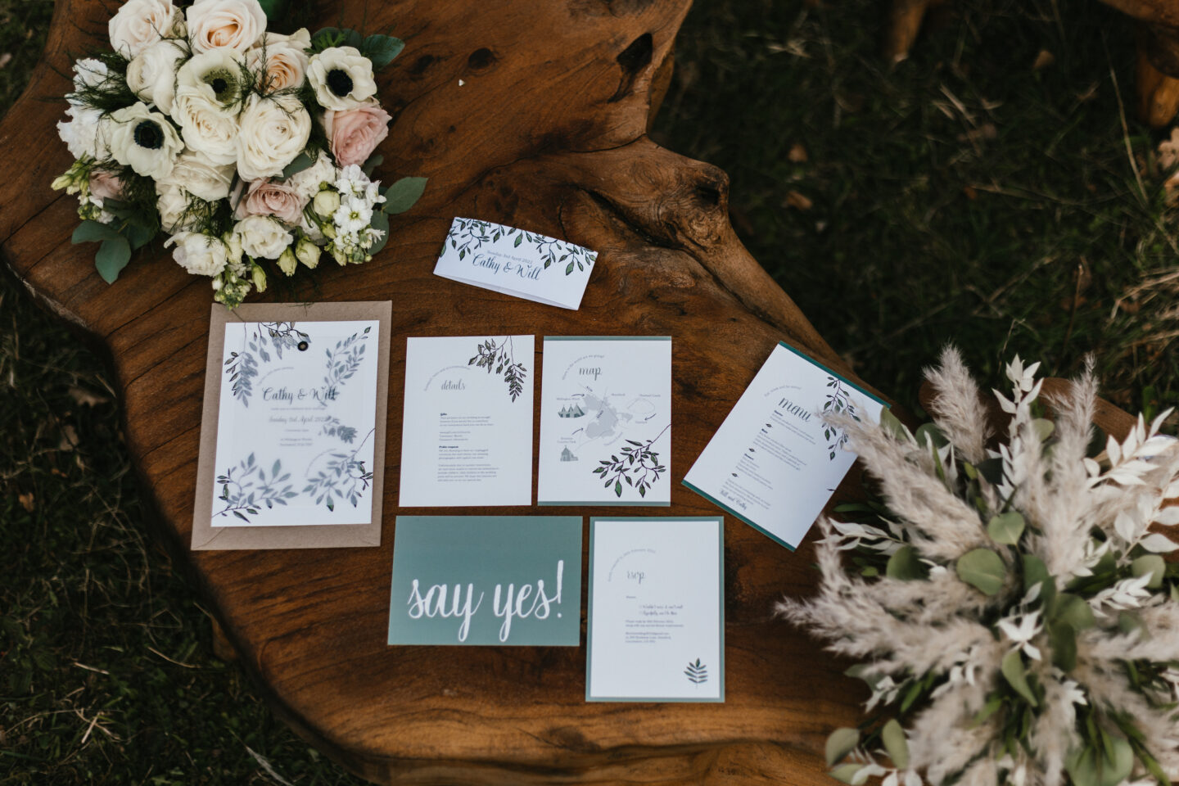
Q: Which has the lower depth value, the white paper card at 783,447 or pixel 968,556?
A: Pixel 968,556
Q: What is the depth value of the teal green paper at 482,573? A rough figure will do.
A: 77 centimetres
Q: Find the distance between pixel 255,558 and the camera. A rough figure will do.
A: 77 centimetres
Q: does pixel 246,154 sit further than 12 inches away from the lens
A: Yes
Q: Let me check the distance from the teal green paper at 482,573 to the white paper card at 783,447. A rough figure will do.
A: 26 centimetres
